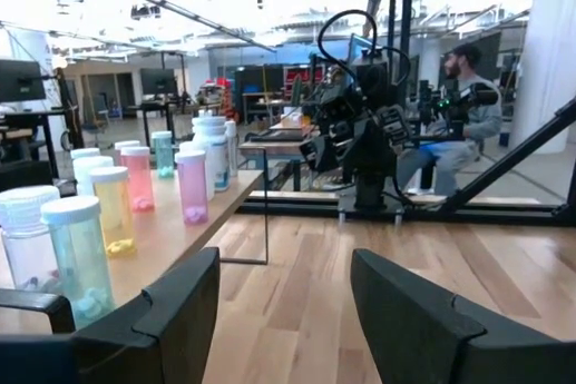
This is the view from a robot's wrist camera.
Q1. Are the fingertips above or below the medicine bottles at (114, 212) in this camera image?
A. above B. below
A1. B

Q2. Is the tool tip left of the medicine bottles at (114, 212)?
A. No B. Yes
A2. A

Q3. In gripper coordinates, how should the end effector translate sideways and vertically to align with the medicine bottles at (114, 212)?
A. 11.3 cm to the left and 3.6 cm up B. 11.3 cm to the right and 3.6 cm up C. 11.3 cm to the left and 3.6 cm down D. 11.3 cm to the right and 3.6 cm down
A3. C

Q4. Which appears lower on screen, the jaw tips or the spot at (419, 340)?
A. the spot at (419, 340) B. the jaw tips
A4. A

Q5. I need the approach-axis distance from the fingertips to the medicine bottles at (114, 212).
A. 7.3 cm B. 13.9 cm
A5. B

